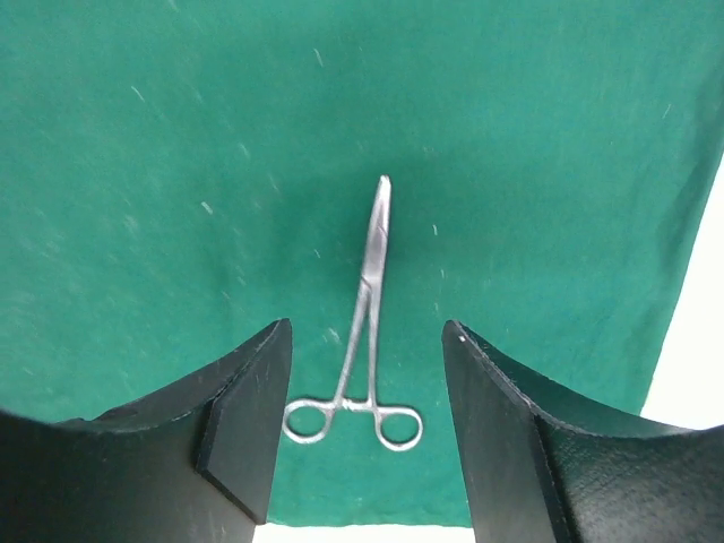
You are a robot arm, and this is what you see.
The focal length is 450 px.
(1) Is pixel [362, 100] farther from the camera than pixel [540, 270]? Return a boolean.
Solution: False
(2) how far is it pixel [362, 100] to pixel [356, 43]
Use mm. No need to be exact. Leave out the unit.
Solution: 18
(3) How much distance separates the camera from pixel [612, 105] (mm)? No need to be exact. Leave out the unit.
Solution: 152
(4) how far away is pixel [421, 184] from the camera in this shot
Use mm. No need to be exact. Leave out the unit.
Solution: 166
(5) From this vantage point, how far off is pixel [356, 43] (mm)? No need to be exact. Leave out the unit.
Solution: 144
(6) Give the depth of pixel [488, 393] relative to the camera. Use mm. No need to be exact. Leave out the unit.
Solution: 95
